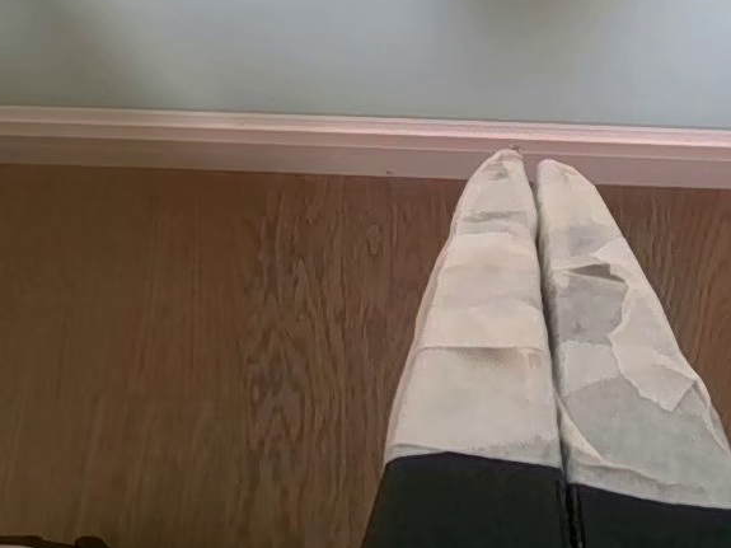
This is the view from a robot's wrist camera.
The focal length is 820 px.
Looking through the camera, point x=71, y=55 is about 0.689 m away.
Ranking point x=683, y=296 and point x=150, y=22 by depth, the farther comes out as point x=683, y=296.
The distance from the camera to point x=304, y=546 is 0.712 m.
In camera coordinates, point x=446, y=38 has a depth of 0.623 m.
The depth at point x=286, y=336 is 0.774 m.
The depth at point x=730, y=131 is 0.717 m.
Measured in 3D, the distance from point x=730, y=131 to point x=71, y=55 is 0.577 m.
